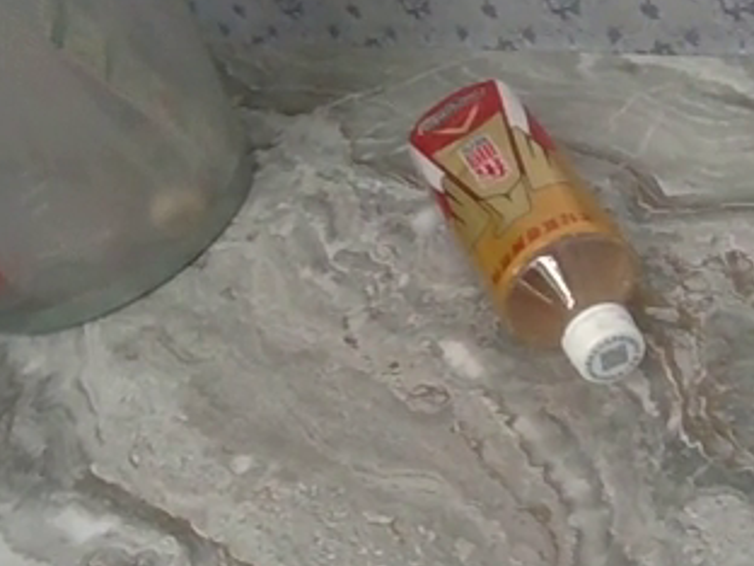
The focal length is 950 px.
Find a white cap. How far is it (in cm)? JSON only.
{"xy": [602, 342], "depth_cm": 37.6}
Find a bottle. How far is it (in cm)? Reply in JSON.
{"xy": [554, 262], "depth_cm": 39.4}
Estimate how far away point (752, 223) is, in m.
0.461
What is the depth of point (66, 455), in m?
0.478
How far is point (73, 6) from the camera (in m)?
0.457
